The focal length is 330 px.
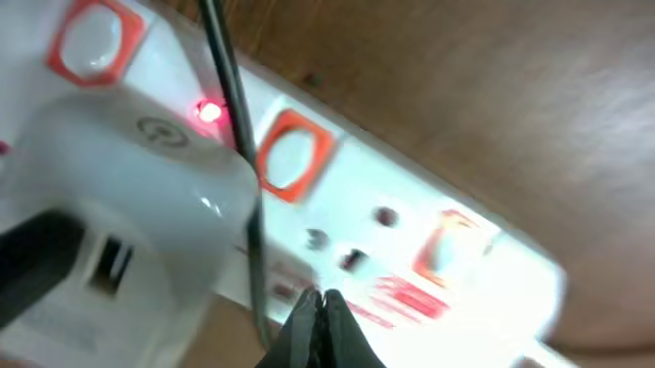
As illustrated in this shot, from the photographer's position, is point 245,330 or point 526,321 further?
point 245,330

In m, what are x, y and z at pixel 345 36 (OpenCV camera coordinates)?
(0.006, -0.045, 0.102)

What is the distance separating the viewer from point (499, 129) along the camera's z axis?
110 mm

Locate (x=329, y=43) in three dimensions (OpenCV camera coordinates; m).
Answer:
(0.001, -0.043, 0.102)

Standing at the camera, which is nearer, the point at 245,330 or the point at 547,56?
the point at 547,56

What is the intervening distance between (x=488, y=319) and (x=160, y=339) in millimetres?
100

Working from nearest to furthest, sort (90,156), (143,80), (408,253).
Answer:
(90,156), (143,80), (408,253)

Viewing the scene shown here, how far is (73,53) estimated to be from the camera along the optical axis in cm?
8.0

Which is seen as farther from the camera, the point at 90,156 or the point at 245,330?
the point at 245,330

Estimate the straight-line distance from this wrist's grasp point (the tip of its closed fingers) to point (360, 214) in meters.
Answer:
0.028

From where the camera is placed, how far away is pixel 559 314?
0.140 metres

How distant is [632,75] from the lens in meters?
0.102

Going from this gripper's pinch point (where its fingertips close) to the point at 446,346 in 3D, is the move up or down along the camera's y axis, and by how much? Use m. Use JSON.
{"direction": "down", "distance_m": 0.024}

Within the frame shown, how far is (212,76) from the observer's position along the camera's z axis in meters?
0.083

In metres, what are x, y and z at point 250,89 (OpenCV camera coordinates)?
(-0.020, -0.025, 0.088)

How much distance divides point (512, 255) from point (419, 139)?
0.047 meters

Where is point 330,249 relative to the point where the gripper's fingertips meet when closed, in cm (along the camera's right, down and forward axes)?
(0.2, -1.4, 0.9)

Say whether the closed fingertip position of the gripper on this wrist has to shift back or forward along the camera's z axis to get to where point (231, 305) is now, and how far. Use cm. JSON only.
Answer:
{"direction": "forward", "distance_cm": 5.4}

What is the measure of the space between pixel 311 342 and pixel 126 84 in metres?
0.076

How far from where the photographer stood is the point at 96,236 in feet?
0.197

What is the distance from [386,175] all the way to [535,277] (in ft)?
0.201

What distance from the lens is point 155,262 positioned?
6.3cm

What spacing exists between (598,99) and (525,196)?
0.038 metres

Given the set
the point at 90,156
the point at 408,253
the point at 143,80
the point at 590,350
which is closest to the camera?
the point at 90,156

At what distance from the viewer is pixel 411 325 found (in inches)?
4.49

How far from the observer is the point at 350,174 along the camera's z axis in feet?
0.313
